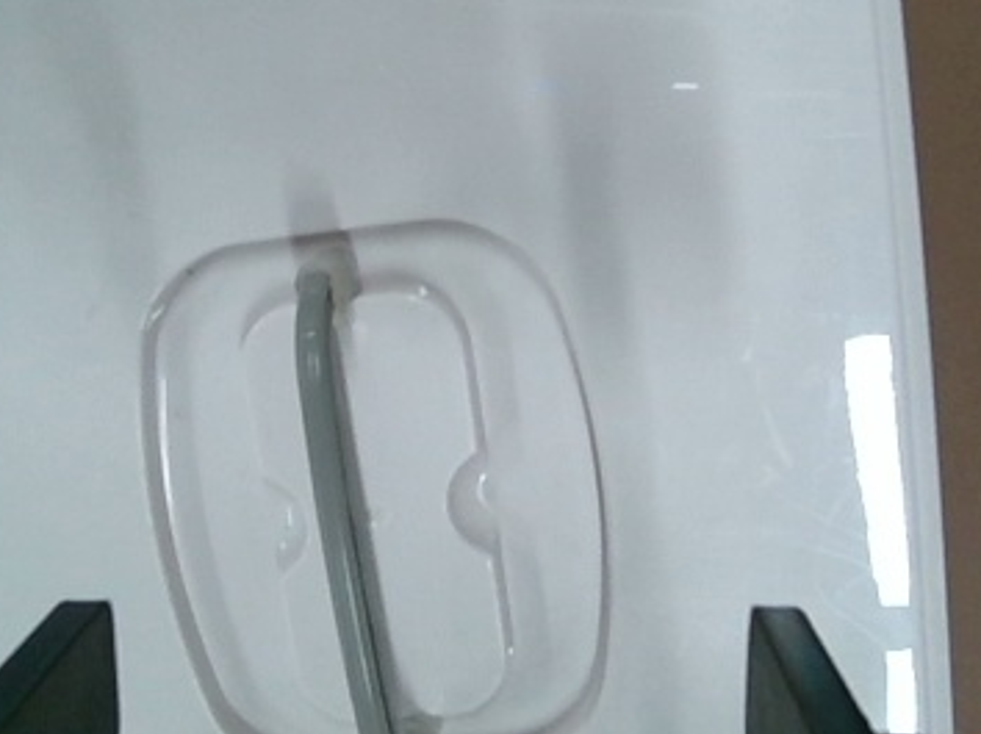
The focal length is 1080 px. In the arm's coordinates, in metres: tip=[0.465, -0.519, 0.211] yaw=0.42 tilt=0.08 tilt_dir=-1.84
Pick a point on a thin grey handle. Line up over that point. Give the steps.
Thin grey handle: pixel (339, 497)
Spot straight below the gripper: (466, 506)
Offset right in the image ≈ -0.026 m
Offset up in the image ≈ 0.004 m
Image right, in the arm's axes = (cos(yaw), sin(yaw)) = (cos(0.42), sin(0.42)) = (0.913, 0.408)
Image up, in the arm's axes = (-sin(yaw), cos(yaw)) = (-0.408, 0.913)
Move = offset right · image right + offset up · image up = -0.026 · (0.913, 0.408) + 0.004 · (-0.408, 0.913) = (-0.025, -0.007) m
New position = tip + move = (0.465, -0.519) + (-0.025, -0.007) = (0.440, -0.526) m
Length of the move = √((-0.025)² + (-0.007)²) = 0.026 m
Lined up before the move (within 0.02 m)? 0.026 ≥ 0.02, so no
